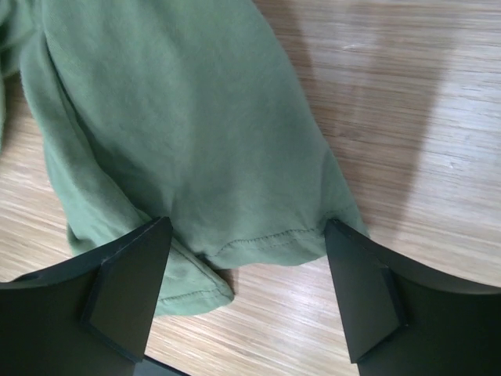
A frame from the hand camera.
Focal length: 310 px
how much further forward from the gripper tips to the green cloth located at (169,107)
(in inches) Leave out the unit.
1.7
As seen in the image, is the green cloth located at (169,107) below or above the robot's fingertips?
above
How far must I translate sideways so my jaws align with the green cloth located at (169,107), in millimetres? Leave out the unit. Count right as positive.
-38
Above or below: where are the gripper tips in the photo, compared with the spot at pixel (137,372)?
above
